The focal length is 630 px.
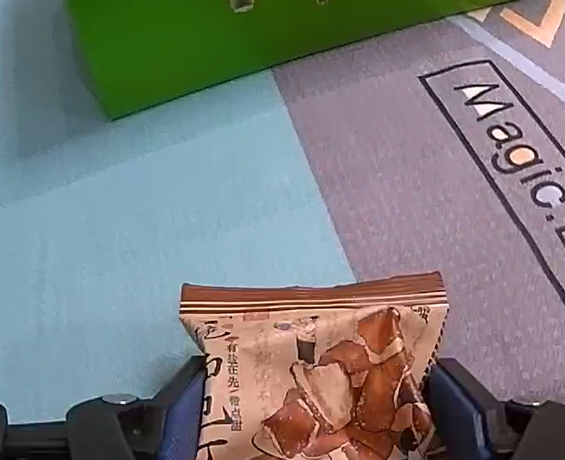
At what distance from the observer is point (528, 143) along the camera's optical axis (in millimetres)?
240

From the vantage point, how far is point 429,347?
149mm

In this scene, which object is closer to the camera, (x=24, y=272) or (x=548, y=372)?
(x=548, y=372)

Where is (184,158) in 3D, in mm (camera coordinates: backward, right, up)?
(-257, -40, 29)

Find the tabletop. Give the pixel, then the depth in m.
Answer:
(0, 202), 0.253 m

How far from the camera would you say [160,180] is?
9.81 inches

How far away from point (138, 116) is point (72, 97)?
0.04 metres

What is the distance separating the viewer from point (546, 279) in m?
0.20

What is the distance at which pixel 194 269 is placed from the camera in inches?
8.59

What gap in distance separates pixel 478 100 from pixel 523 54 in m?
0.05

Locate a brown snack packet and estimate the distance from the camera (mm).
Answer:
(310, 404), 144 mm

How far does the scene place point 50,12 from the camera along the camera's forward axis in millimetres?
363

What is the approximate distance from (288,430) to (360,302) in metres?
0.04

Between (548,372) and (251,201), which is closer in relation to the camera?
(548,372)

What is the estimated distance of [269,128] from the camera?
10.36 inches

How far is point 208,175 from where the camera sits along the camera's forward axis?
248 mm

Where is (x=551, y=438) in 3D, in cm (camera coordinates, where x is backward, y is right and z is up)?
(-8.4, 4.0, -3.1)

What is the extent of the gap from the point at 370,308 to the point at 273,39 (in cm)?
16.6

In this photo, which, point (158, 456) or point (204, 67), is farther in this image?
point (204, 67)
